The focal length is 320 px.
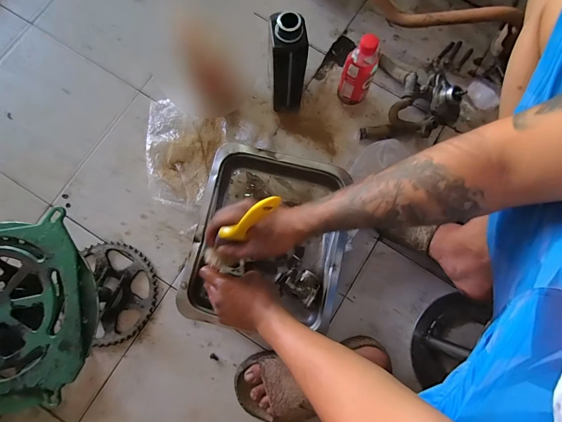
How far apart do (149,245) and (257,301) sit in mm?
290

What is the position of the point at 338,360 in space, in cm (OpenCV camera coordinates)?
(6.3, 16.2, 34.6)

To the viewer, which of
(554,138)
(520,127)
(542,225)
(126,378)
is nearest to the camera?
(554,138)

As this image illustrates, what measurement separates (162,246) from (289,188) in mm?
280

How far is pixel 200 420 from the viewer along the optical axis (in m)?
0.58

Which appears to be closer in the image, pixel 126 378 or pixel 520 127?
pixel 520 127

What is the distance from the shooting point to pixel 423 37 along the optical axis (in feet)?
2.42

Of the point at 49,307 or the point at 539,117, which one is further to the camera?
the point at 49,307

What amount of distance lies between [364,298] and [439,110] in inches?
16.35

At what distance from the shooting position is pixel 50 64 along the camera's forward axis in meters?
0.72

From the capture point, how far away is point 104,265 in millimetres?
622

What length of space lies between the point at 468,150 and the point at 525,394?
21.4 cm

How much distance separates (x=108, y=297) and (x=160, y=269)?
0.11 meters

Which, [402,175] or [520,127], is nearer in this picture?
[520,127]

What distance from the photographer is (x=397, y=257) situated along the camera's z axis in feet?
2.10

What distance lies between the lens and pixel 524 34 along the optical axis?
361 mm

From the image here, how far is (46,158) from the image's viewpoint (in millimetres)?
674

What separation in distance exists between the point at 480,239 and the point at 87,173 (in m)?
0.74

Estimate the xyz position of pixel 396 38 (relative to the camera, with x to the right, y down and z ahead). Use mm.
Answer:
(268, -400, 739)

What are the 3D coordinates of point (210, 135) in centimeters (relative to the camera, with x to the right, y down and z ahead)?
(-14.7, -15.6, 66.5)

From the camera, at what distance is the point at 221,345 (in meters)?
0.61

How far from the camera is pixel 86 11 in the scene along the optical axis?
2.455ft

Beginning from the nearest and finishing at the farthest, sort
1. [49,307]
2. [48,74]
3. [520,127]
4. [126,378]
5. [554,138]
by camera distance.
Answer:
[554,138] < [520,127] < [49,307] < [126,378] < [48,74]
